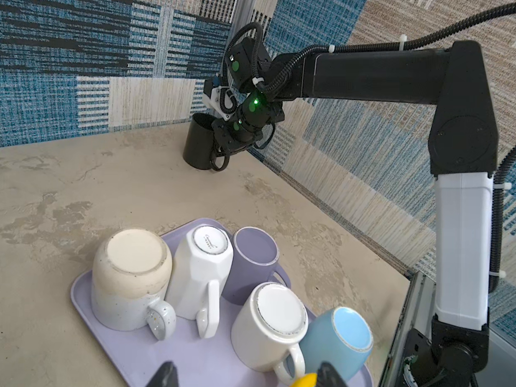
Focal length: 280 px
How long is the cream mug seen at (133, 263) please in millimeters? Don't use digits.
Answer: one hundred seventeen millimetres
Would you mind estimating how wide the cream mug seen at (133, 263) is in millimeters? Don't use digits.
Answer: eighty-two millimetres
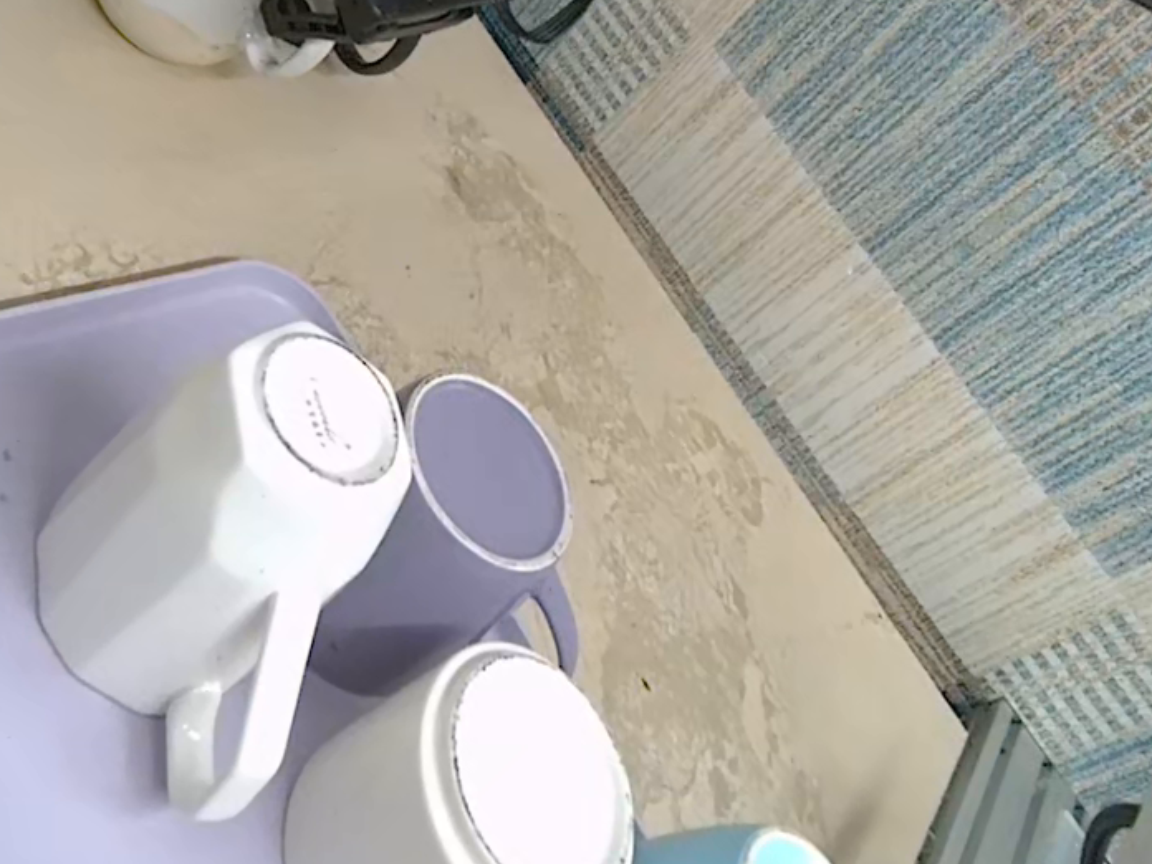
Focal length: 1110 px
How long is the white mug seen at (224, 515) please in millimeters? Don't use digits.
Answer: one hundred twenty-seven millimetres
